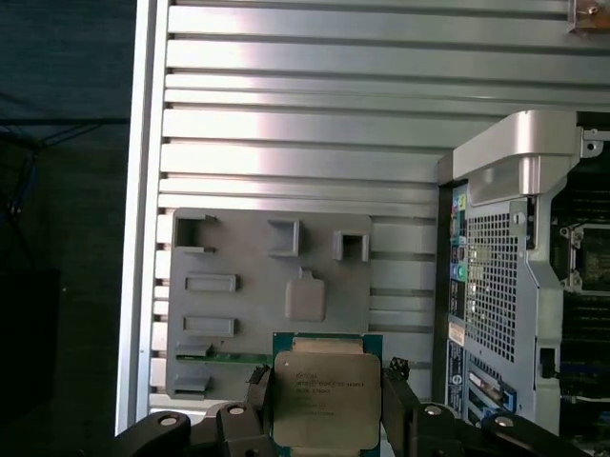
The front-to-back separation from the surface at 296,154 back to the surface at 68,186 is 85.1 cm.
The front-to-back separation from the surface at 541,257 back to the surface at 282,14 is 16.2 cm.
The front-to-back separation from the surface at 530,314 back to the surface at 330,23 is 16.9 cm.
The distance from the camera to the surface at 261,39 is 42.3 cm.
